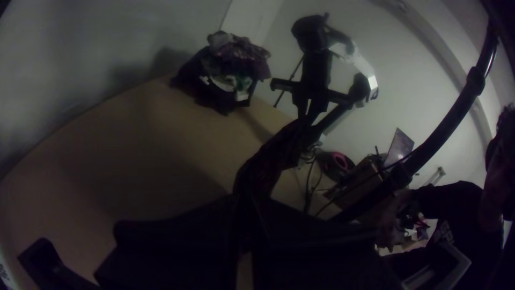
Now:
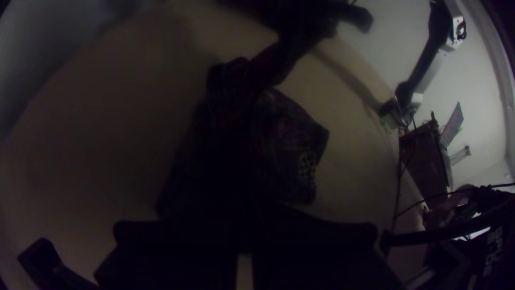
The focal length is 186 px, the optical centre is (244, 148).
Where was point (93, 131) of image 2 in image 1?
[92, 156]
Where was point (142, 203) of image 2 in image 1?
[110, 190]
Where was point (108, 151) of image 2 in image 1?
[99, 165]
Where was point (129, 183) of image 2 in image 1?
[106, 181]
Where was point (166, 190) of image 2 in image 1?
[122, 185]
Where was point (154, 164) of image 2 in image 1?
[119, 174]
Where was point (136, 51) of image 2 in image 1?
[118, 118]
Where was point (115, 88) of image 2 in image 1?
[105, 137]
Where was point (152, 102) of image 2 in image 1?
[123, 147]
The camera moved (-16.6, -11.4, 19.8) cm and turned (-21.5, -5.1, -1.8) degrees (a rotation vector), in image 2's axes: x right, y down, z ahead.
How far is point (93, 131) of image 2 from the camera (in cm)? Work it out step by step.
In image 1: (92, 156)
Lens distortion: too large to triangulate
Depth by eye ≈ 19.2 cm
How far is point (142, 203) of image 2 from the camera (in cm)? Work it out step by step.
In image 1: (110, 190)
Lens distortion: too large to triangulate
Depth by eye ≈ 18.7 cm
